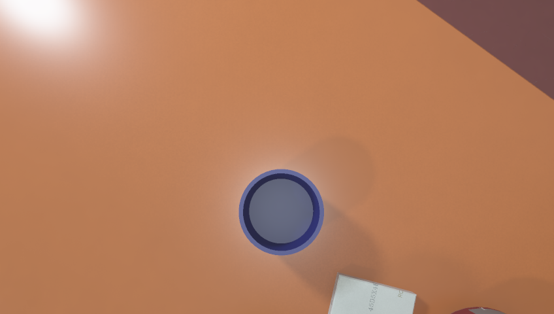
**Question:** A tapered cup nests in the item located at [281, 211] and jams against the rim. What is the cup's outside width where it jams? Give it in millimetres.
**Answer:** 47 millimetres

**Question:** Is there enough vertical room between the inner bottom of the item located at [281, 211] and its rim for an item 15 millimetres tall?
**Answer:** Yes

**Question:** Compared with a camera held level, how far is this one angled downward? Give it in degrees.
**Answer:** 83 degrees

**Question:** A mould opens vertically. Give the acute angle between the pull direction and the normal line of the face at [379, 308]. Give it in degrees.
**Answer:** 0 degrees

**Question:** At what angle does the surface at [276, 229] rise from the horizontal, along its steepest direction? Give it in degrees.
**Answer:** 0 degrees

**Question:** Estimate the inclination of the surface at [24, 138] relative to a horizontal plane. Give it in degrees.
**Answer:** 0 degrees

